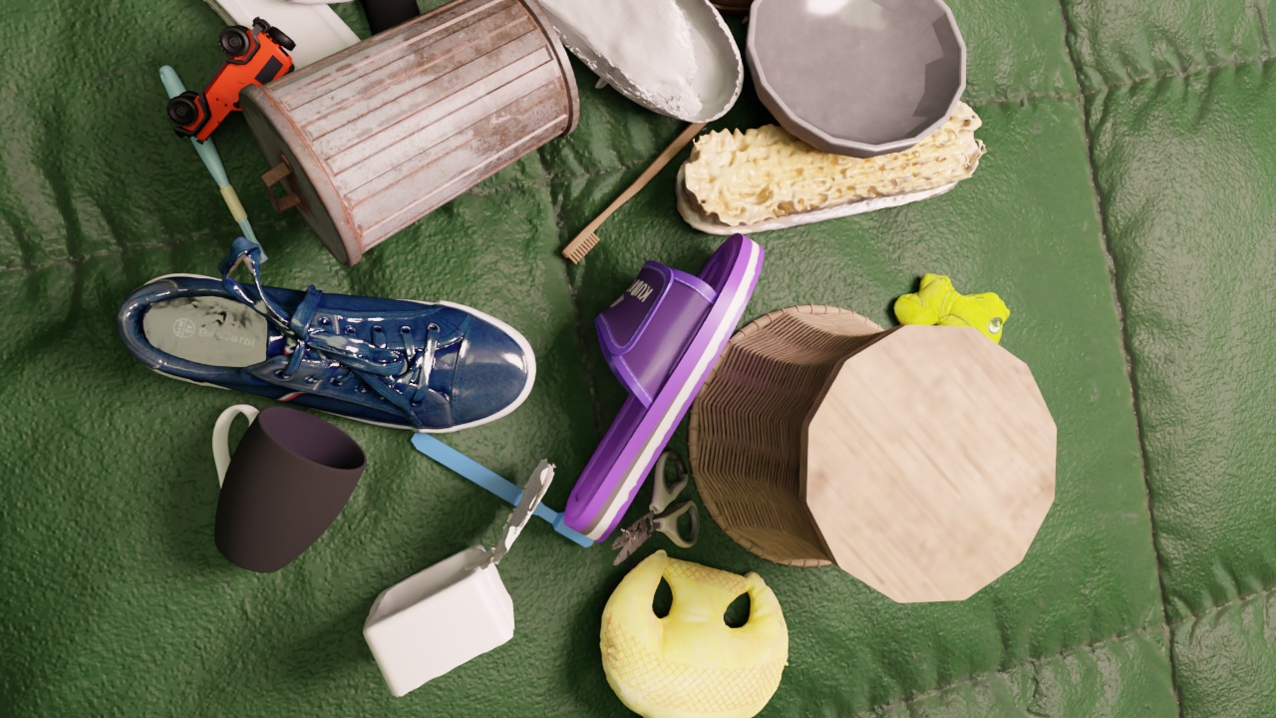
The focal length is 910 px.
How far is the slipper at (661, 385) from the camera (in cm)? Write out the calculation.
Edges: (743, 234), (567, 526)
Actual span across the line of sight: about 26.4 cm
Span in the image = sqrt((743 - 567)^2 + (526 - 234)^2) = 341 px
Distance from the camera = focal length * actual span / span in the image = 910 * 26.4 / 341 = 70.5 cm
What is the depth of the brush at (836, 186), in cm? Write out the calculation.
Edges: (677, 188), (985, 152)
Actual span across the line of sight: about 25.8 cm
Span in the image = sqrt((985 - 677)^2 + (188 - 152)^2) = 310 px
Distance from the camera = focal length * actual span / span in the image = 910 * 25.8 / 310 = 75.7 cm
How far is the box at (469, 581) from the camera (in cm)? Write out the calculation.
Edges: (363, 634), (553, 477)
Actual span across the line of sight: about 18.2 cm
Span in the image = sqrt((553 - 363)^2 + (634 - 477)^2) = 246 px
Distance from the camera = focal length * actual span / span in the image = 910 * 18.2 / 246 = 67.3 cm
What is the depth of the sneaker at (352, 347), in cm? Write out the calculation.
Edges: (128, 297), (532, 387)
Actual span across the line of sight: about 29.2 cm
Span in the image = sqrt((532 - 128)^2 + (387 - 297)^2) = 414 px
Distance from the camera = focal length * actual span / span in the image = 910 * 29.2 / 414 = 64.2 cm
